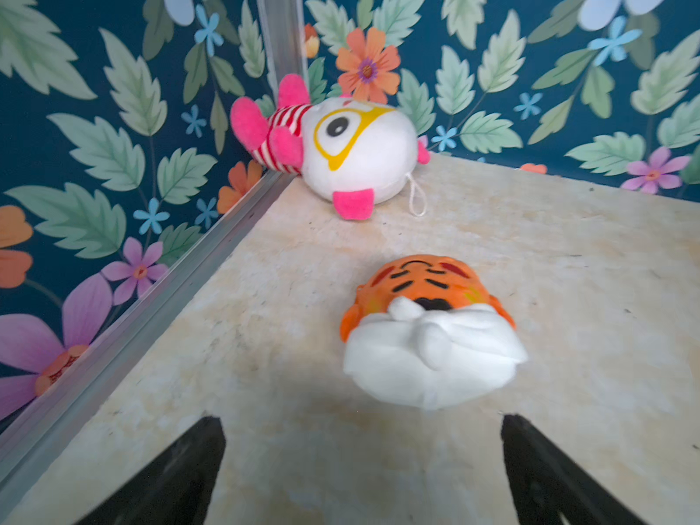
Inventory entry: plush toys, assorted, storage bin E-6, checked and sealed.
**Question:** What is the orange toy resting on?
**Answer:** It is resting on a beige, marbled-looking flat surface.

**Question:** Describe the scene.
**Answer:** Two plush toys lie on a beige surface bordered by dark blue floral walls. One is orange and white with a face like a tiger's, and the other is white, pink and yellow with red stripes and lies near the corner. Two dark gripper fingers show at the bottom of the view.

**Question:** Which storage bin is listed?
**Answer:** Bin E-6

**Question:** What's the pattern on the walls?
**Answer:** The walls have a floral pattern of leaves and colorful flowers on a dark blue background.

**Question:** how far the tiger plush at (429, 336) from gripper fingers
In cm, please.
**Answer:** Approximately 4.9 centimetres.

